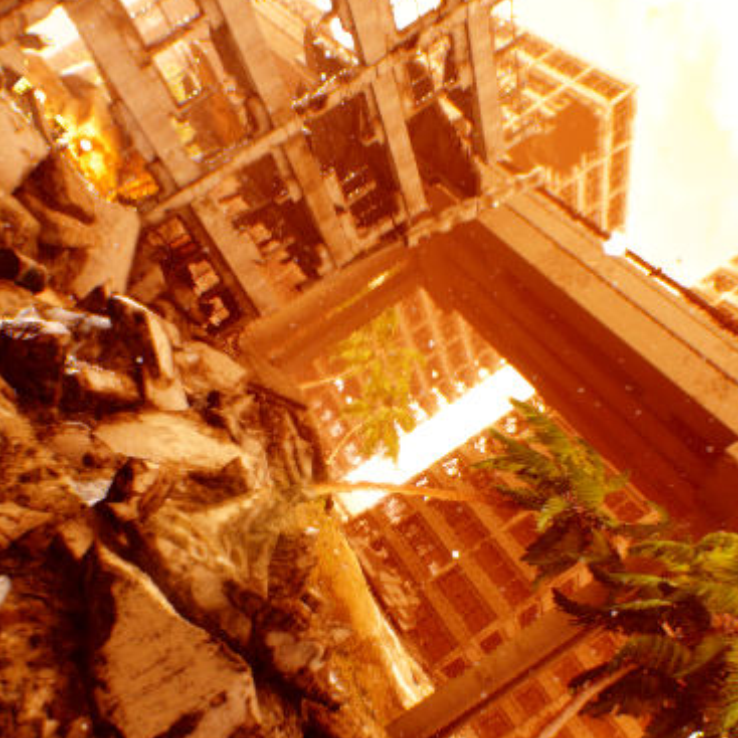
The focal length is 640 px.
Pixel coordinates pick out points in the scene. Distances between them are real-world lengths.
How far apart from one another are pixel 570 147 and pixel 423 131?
47386 mm

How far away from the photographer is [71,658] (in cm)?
451

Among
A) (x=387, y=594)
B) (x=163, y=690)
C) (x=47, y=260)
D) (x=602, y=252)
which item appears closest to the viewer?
(x=163, y=690)

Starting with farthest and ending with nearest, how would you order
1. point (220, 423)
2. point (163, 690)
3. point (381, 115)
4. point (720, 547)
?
point (381, 115) > point (720, 547) > point (220, 423) > point (163, 690)

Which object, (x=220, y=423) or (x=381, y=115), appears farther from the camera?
(x=381, y=115)

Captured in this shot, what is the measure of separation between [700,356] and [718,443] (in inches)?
140

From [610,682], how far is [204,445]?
12.8m

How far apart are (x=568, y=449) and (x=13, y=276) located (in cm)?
1589

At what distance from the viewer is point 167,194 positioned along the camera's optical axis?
1807 cm

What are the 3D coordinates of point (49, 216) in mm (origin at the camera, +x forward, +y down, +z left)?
(13229, -2880, 6279)

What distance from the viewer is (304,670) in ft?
20.0

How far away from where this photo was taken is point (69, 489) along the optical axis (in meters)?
6.28

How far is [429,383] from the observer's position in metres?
71.7

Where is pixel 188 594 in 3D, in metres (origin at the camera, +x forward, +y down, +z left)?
(5.79, 2.13, 1.71)

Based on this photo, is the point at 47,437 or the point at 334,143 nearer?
the point at 47,437

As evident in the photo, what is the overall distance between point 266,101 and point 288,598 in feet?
45.8

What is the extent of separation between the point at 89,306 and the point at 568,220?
26079 mm

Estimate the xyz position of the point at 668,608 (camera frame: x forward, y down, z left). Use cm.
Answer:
(1802, 706, -878)

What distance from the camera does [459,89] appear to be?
68.9 ft

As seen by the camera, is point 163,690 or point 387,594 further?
point 387,594

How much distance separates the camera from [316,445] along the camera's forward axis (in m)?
25.8

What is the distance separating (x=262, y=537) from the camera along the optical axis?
825cm

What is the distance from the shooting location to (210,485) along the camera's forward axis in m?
8.37
